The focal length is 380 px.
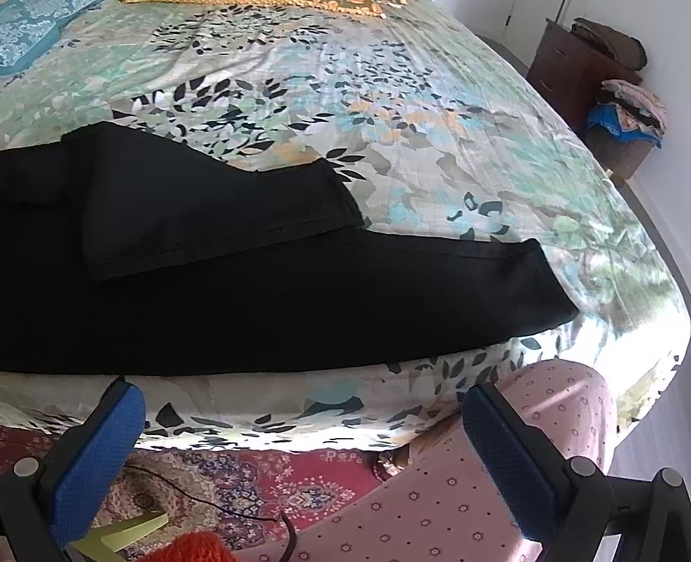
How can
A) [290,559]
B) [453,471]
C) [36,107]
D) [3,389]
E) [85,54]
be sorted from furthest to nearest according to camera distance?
[85,54], [36,107], [3,389], [453,471], [290,559]

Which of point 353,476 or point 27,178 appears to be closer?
point 27,178

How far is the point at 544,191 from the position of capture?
56.2 centimetres

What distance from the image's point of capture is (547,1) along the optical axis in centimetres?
199.1

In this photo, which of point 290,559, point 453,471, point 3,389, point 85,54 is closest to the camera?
point 290,559

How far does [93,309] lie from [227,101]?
0.441 m

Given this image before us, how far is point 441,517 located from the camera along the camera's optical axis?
0.596ft

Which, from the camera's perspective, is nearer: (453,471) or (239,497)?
(453,471)

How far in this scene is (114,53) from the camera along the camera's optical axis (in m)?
0.676

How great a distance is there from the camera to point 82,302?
30.1cm

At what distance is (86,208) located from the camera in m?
0.307

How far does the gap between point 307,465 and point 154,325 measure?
1.627ft

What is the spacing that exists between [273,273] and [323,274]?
5.0 cm

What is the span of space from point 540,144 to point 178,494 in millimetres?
998

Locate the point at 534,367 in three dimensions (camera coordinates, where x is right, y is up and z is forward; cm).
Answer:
(16.7, -7.5, 29.4)

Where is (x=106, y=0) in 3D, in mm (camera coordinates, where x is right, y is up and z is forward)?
(-904, 1124, 947)

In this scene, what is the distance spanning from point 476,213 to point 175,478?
69.9cm

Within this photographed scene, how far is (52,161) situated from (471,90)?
829 millimetres

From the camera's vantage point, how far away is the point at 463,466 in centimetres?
20.9

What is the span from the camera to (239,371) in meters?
0.307

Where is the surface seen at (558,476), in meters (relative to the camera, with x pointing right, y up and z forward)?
(0.051, -0.045, 0.068)

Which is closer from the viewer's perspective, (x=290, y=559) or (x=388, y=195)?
(x=290, y=559)

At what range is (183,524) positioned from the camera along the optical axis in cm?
55.4
